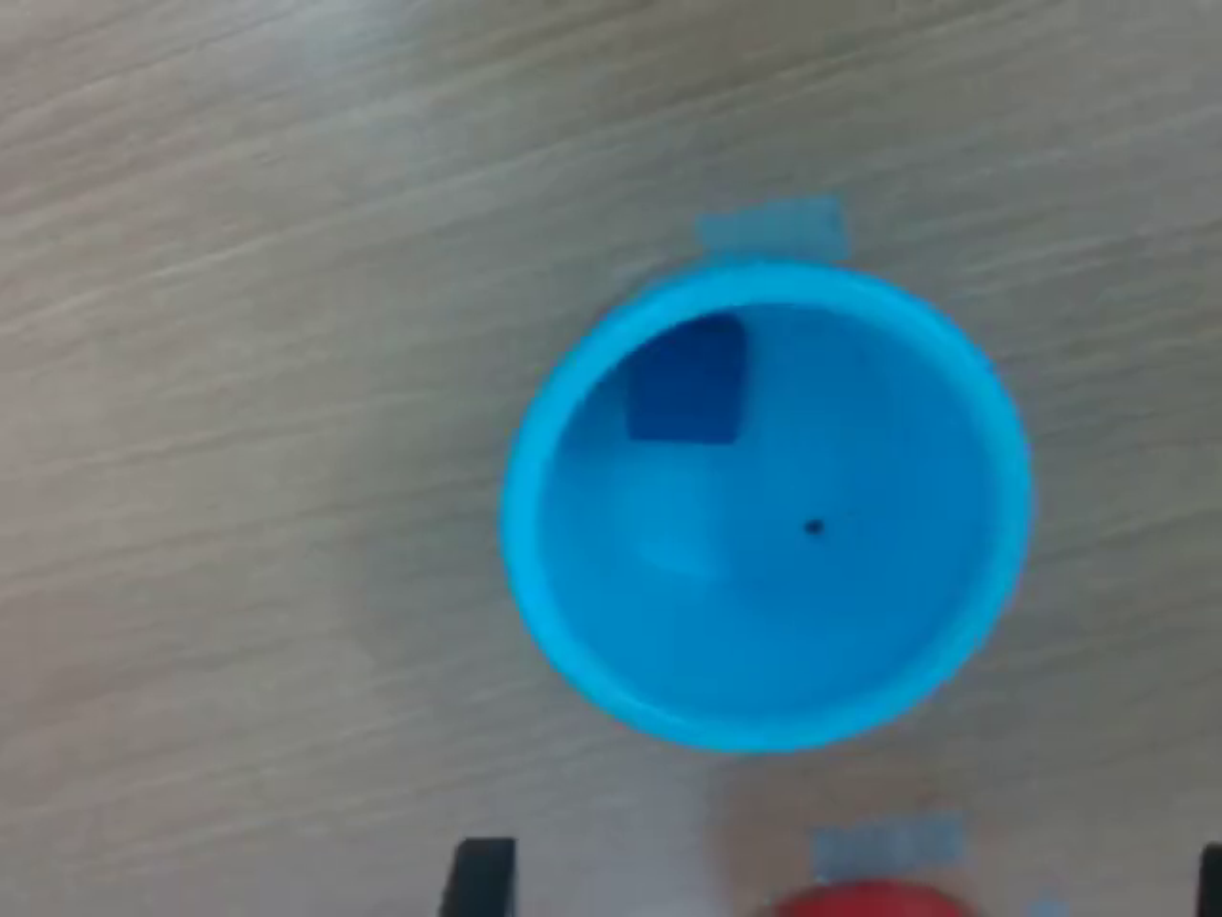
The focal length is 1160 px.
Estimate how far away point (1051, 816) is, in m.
0.329
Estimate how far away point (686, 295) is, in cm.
20.8
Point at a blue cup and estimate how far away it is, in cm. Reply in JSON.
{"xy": [764, 505], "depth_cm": 29.5}
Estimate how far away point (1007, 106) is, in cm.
26.4
